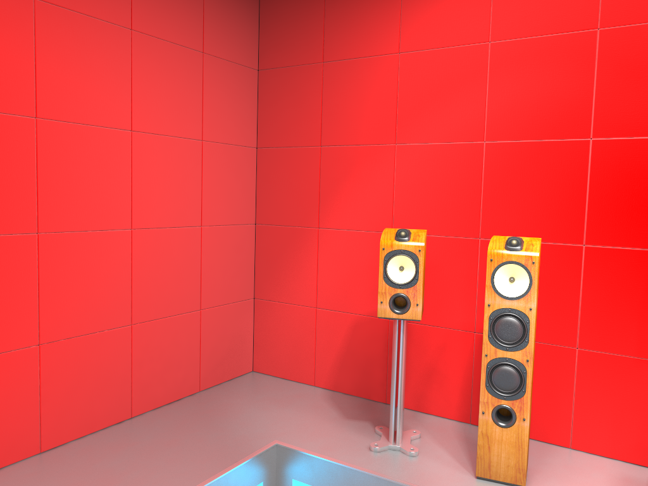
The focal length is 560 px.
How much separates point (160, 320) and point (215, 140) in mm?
1100

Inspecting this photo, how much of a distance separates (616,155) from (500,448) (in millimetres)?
1415

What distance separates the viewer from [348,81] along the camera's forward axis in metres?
3.29

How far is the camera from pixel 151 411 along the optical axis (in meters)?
3.06

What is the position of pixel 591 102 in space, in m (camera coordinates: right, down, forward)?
(1.25, -0.66, 2.61)

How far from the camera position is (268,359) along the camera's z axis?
3.73 metres

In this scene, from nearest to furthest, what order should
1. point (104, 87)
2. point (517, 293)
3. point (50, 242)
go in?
point (517, 293)
point (50, 242)
point (104, 87)

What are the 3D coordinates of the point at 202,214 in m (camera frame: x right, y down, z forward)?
(-0.71, -0.17, 3.31)

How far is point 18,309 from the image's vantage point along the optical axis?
241 cm

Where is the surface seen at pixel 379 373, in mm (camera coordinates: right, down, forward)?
(324, 762, 3288)

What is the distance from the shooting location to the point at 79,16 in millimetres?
2559

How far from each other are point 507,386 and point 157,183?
201 cm

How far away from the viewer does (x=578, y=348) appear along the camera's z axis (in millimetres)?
2702

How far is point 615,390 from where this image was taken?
262 cm

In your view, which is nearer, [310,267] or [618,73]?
[618,73]

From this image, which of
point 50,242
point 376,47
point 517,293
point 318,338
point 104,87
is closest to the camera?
point 517,293

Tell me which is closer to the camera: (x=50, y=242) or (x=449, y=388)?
(x=50, y=242)

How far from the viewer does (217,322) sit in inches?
137

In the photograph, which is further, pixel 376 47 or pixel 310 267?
pixel 310 267

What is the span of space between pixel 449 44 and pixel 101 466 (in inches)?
104

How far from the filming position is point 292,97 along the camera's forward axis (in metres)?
3.51

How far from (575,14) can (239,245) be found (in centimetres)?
226

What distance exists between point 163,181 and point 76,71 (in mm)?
704
